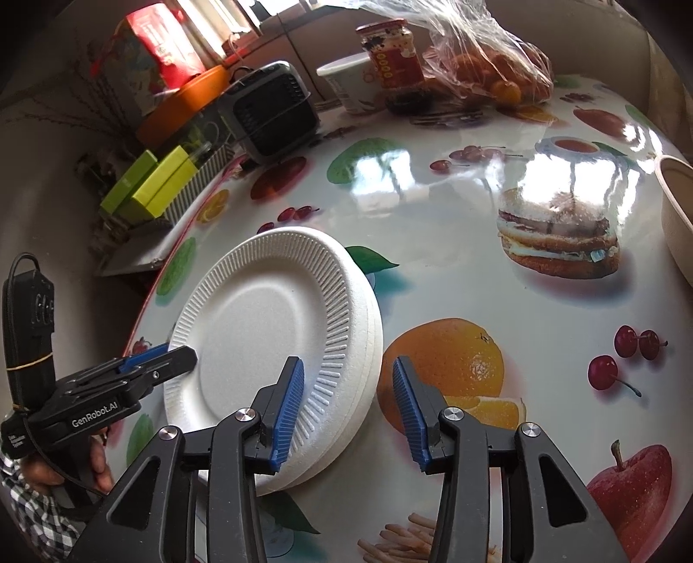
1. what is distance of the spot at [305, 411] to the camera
approximately 11.0 centimetres
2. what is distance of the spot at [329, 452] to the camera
approximately 10.2 centimetres
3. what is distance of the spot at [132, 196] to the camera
approximately 35.9 centimetres
